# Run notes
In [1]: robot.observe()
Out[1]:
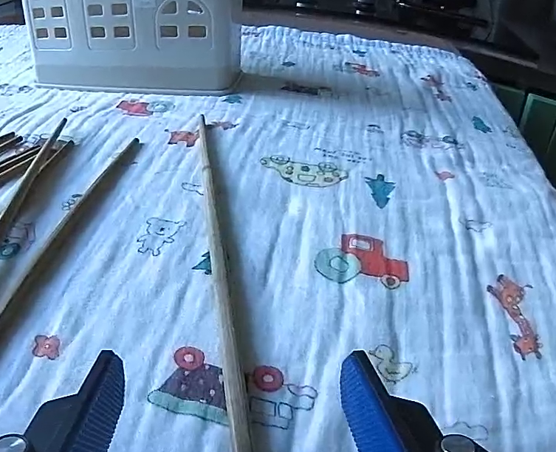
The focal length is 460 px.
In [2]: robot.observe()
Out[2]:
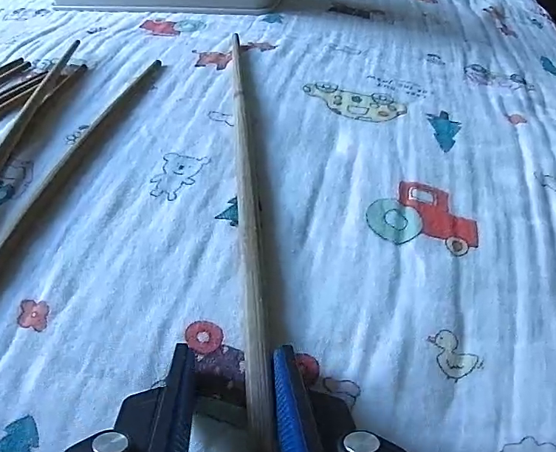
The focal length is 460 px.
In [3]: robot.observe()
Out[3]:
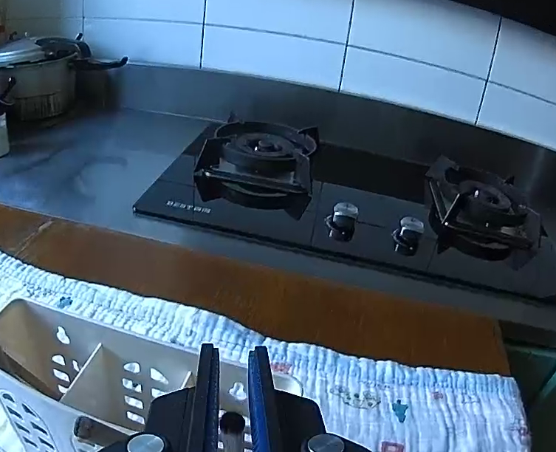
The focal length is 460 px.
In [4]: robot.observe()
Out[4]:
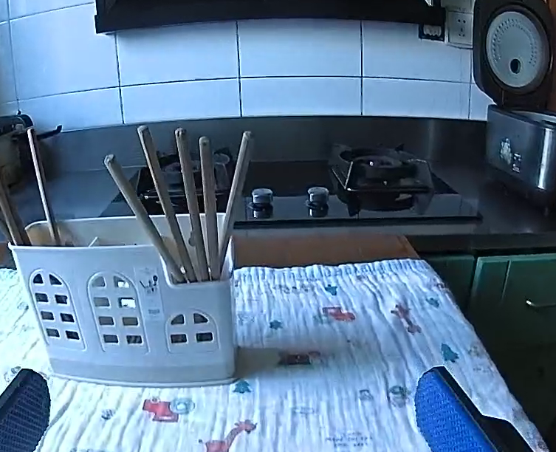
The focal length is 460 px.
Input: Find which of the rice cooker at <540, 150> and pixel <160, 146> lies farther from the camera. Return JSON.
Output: {"estimate": "pixel <160, 146>"}
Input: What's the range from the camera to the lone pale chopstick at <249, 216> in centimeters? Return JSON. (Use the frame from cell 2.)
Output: {"estimate_cm": 16.1}
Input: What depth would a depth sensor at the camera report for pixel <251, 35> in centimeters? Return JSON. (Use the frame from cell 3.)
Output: {"estimate_cm": 96.6}
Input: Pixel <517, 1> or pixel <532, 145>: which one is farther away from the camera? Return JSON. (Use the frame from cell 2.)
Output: {"estimate": "pixel <517, 1>"}
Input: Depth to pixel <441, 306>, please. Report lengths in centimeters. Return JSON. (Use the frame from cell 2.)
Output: {"estimate_cm": 14.2}
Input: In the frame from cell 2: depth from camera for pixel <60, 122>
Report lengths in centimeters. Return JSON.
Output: {"estimate_cm": 20.1}
